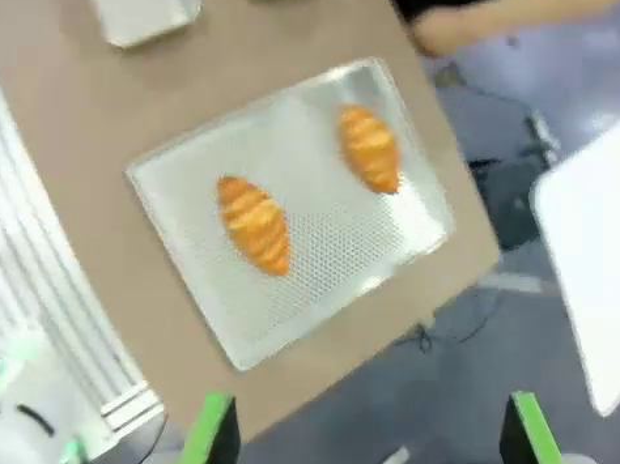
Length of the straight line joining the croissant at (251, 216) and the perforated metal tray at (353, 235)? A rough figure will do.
~0.17 m
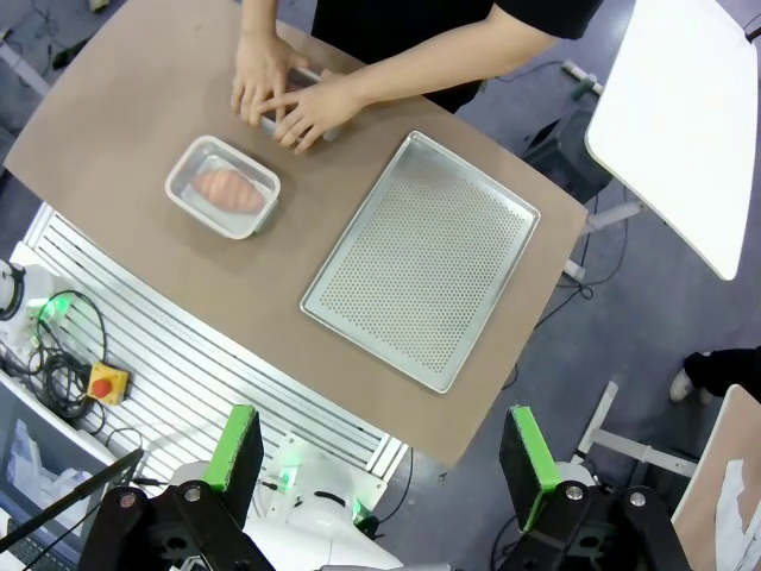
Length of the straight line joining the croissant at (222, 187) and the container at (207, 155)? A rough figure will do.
~0.09 m
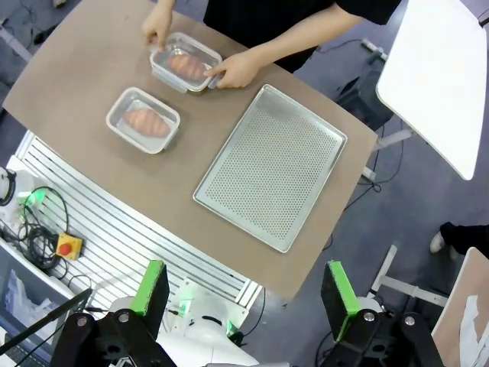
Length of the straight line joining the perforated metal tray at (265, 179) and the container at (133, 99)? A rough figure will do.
~0.45 m
